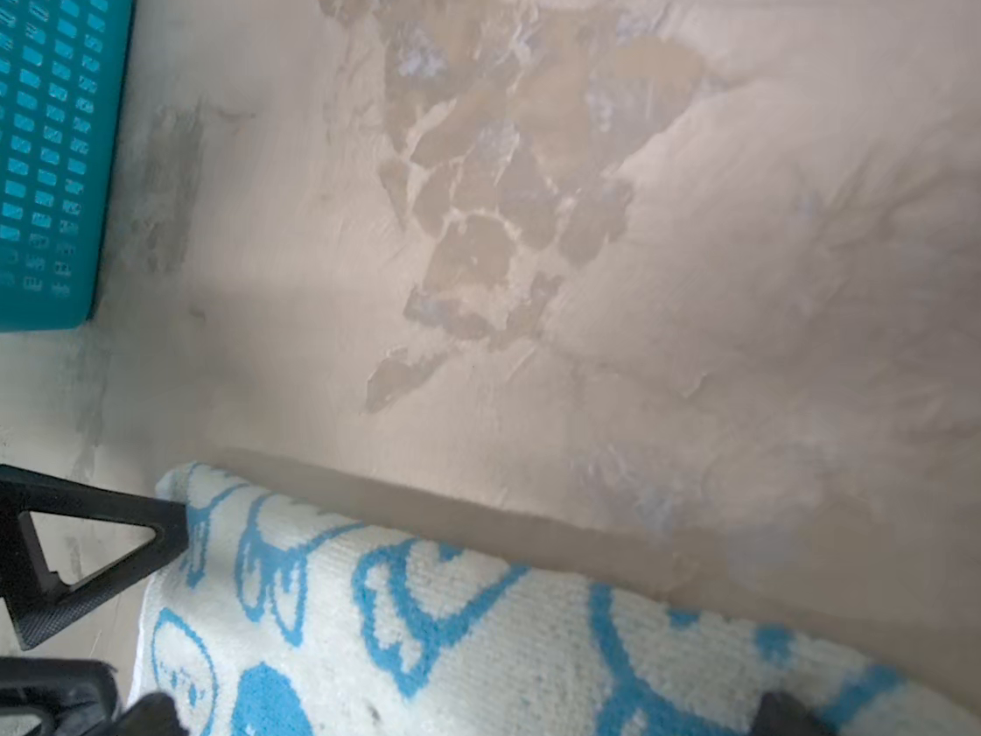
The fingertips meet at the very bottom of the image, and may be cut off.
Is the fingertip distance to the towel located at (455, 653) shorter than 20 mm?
no

